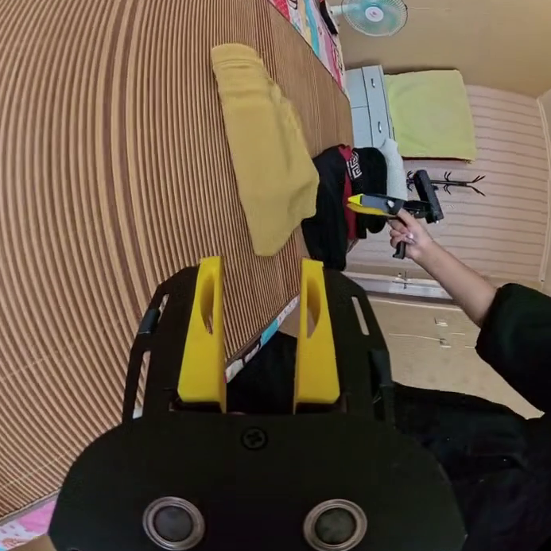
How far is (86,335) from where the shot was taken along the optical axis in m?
0.15

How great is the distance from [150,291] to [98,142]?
157 millimetres

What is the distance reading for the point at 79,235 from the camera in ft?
0.47

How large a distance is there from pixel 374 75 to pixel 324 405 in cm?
246.0

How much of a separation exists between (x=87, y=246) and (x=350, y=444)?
0.22 metres

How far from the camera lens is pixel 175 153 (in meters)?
0.22

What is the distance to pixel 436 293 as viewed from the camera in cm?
193.6

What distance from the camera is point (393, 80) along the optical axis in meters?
1.47

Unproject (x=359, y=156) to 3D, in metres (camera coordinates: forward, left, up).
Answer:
(0.738, -0.322, 0.444)

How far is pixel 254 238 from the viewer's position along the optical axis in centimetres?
37.3

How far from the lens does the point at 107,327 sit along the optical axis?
0.566 feet

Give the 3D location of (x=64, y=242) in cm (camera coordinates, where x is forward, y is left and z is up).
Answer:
(12.9, 16.9, 2.4)

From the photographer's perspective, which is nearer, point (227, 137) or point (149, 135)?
point (149, 135)

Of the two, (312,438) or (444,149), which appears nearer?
(312,438)

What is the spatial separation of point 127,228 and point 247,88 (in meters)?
0.30

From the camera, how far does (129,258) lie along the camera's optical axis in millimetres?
190

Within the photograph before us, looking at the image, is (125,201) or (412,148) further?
(412,148)

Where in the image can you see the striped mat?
(55,153)
